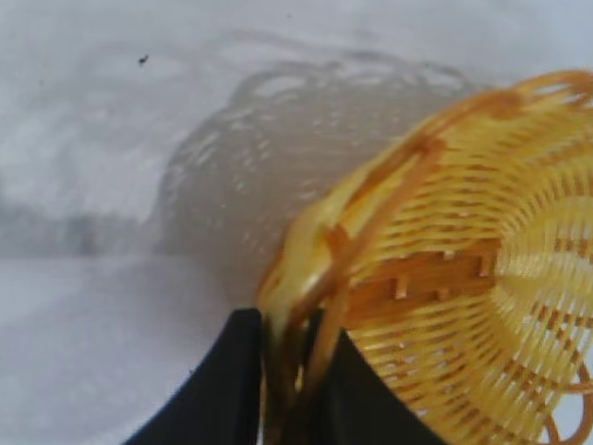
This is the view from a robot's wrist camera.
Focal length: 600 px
Q: Taking point [174, 438] as the reference, how far behind it is point [159, 394] in depth, in meters?
A: 0.11
Q: Taking point [240, 155] as the reference, how far behind it is point [570, 48] in depth, in meters?
A: 0.06
Q: Camera-to-point [302, 49] range, in meters?
A: 0.18
Q: Tell me the distance between the camera and point [381, 75]. [meters]
A: 0.20
Q: the depth at point [300, 150], in meters?
A: 0.19
Q: dist point [174, 438] to point [240, 155], in meters?
A: 0.12
